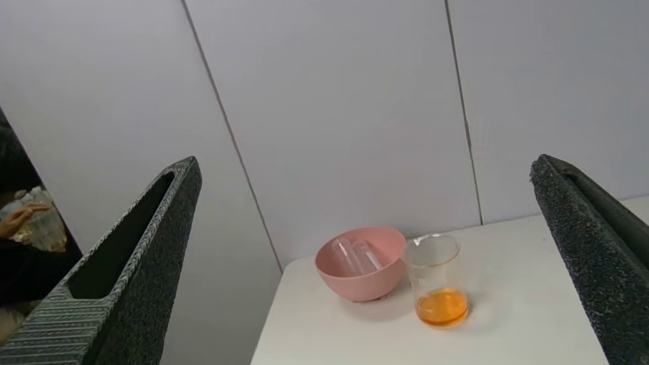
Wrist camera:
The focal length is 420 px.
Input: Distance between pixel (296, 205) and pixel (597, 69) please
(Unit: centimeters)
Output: 55.2 cm
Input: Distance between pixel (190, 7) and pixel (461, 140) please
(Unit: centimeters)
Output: 49.6 cm
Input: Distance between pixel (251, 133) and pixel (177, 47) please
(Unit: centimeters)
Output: 18.5 cm
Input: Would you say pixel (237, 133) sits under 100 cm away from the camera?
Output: Yes
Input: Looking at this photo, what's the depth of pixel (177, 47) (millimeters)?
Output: 695 mm
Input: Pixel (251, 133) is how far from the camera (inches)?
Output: 29.5 in
